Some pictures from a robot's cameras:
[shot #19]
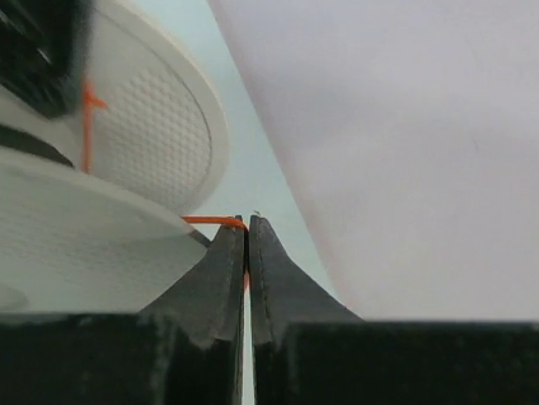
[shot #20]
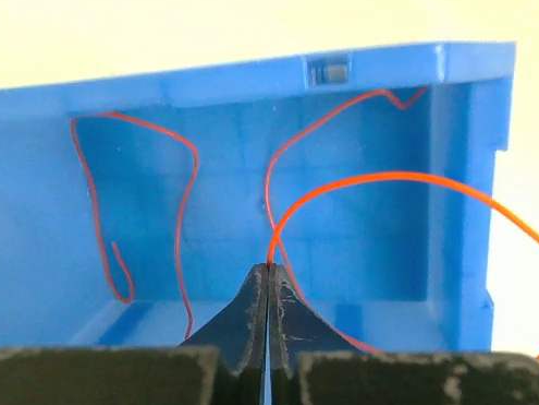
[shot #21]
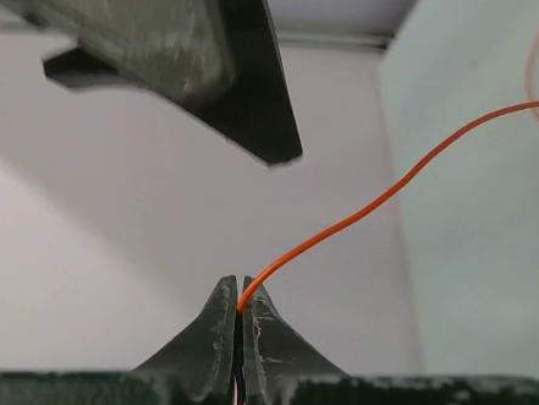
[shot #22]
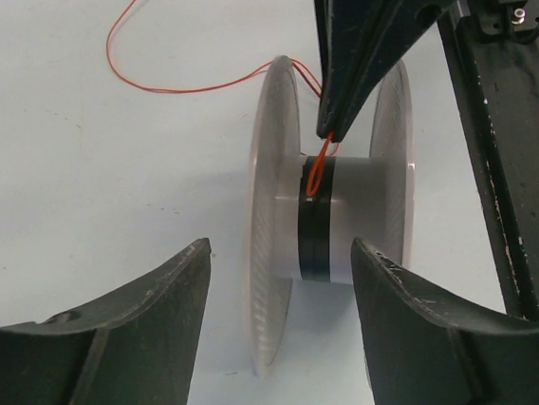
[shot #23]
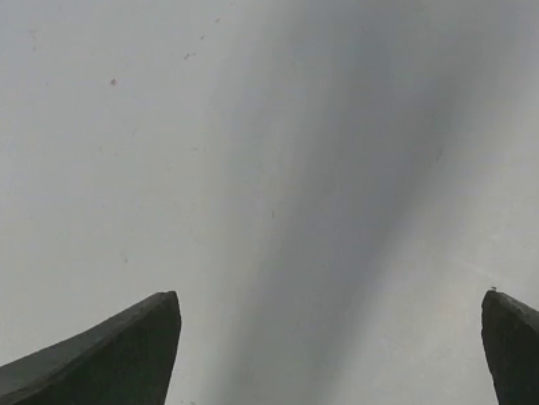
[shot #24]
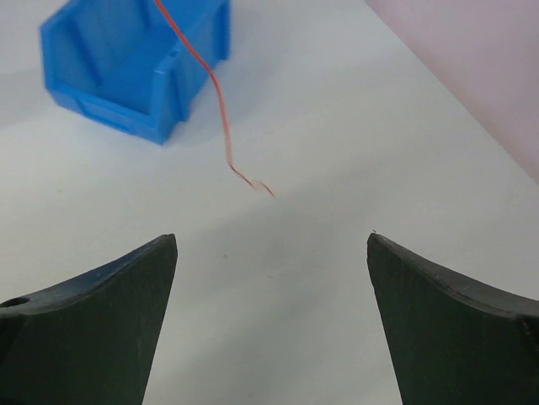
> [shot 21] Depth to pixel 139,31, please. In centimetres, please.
roughly 10 cm
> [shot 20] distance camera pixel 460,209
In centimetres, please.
roughly 19 cm
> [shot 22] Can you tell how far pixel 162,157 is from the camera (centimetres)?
roughly 39 cm
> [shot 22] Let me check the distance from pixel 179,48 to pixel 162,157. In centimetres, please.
roughly 13 cm
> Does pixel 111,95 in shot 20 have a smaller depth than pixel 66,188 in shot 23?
yep
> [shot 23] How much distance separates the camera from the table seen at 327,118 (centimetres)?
roughly 34 cm
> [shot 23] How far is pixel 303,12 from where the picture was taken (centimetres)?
roughly 34 cm
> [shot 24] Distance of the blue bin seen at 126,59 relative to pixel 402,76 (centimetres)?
roughly 44 cm
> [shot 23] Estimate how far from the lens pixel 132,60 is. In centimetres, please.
roughly 38 cm
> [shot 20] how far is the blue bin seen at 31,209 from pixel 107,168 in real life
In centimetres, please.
roughly 5 cm
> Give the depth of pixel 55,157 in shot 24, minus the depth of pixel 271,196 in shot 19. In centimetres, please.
-19 cm
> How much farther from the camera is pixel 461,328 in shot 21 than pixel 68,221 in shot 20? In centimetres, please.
35 cm
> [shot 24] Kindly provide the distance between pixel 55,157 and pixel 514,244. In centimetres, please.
roughly 61 cm
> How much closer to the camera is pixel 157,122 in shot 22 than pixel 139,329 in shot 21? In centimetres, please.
25 cm
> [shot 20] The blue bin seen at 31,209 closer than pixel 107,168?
yep
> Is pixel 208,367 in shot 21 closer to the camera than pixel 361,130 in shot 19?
yep
